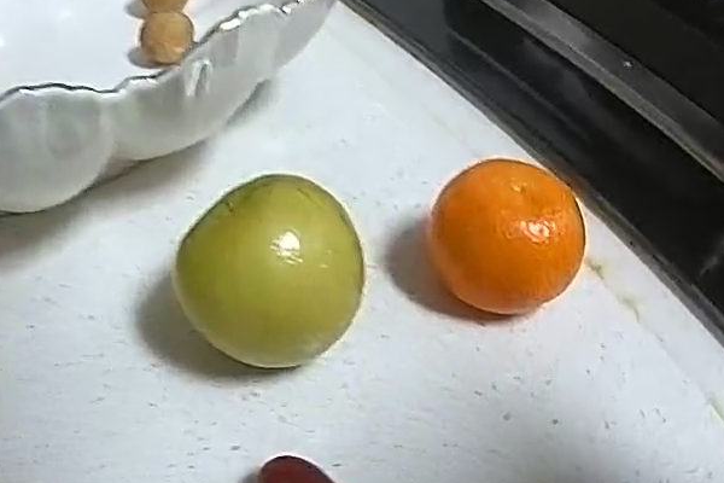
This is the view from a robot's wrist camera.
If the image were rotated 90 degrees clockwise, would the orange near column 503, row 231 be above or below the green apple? below
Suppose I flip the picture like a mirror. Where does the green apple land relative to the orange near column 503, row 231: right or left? right
